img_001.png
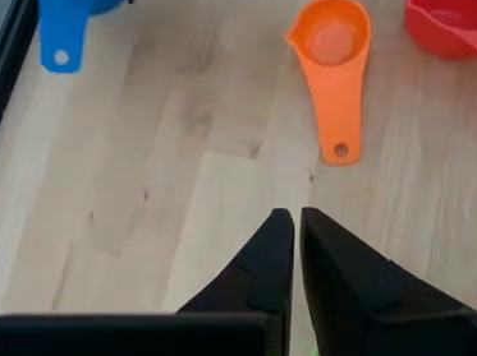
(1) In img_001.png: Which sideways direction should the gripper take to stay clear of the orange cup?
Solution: Left
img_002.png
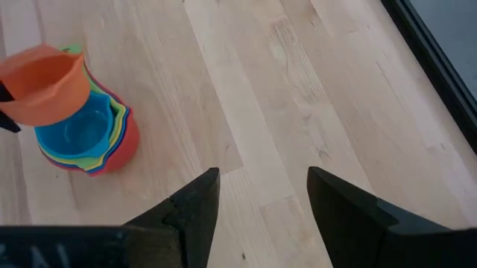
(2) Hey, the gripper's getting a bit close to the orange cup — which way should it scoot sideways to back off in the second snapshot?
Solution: Right
